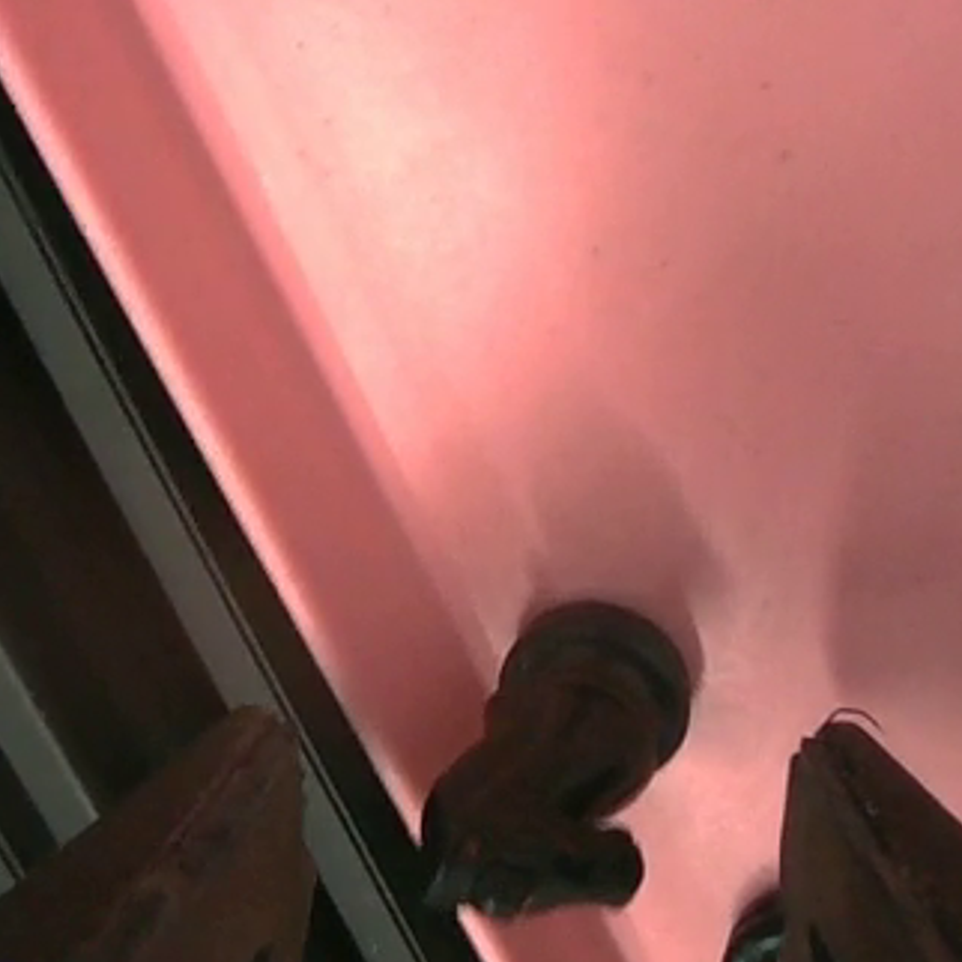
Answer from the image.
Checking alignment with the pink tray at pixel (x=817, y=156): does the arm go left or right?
right

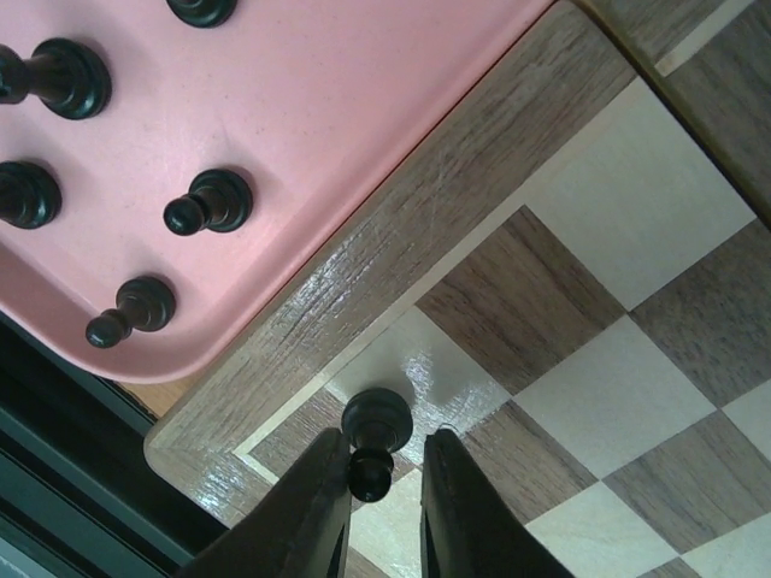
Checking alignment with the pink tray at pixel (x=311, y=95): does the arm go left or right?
left

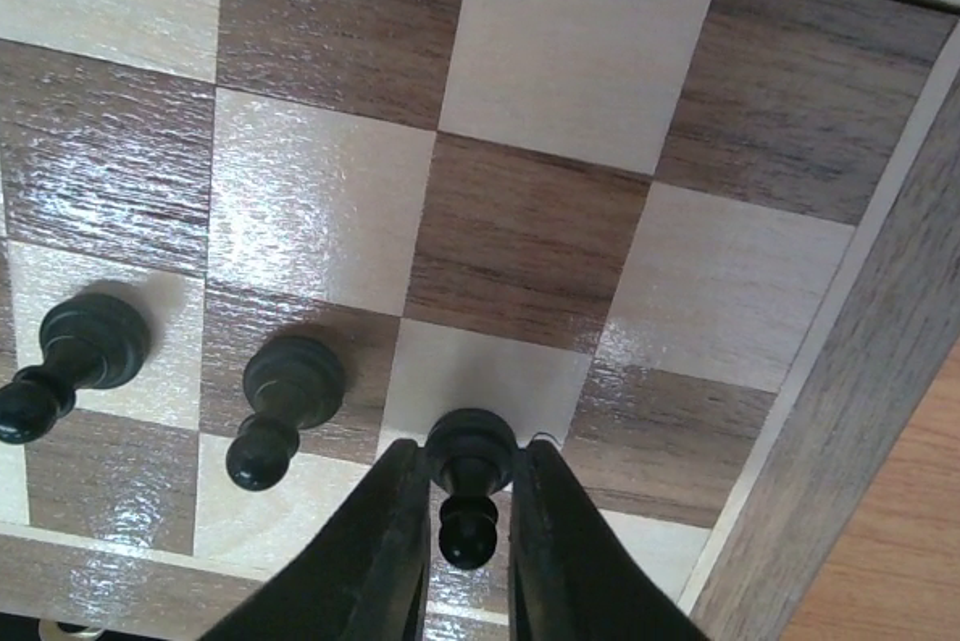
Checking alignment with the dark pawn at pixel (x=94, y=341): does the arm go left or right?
left

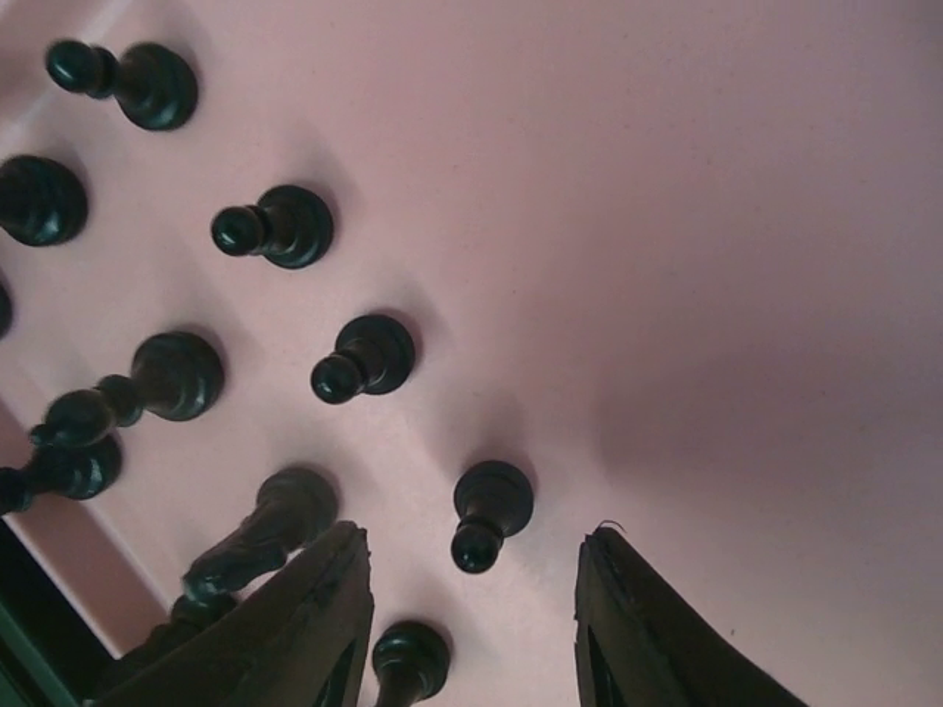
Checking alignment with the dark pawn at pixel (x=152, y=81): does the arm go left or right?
left

